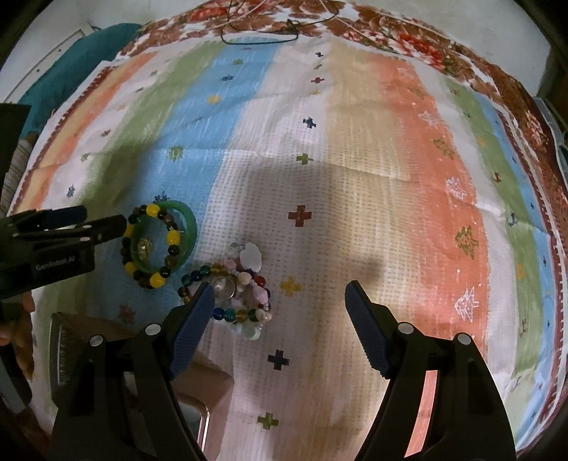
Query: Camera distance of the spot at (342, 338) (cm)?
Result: 14.6 centimetres
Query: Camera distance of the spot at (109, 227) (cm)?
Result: 12.7 centimetres
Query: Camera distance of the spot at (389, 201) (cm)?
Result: 18.8 centimetres
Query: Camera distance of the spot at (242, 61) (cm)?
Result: 29.5 centimetres
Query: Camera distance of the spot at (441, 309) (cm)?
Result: 15.4 centimetres
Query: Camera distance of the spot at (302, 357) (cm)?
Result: 14.0 centimetres
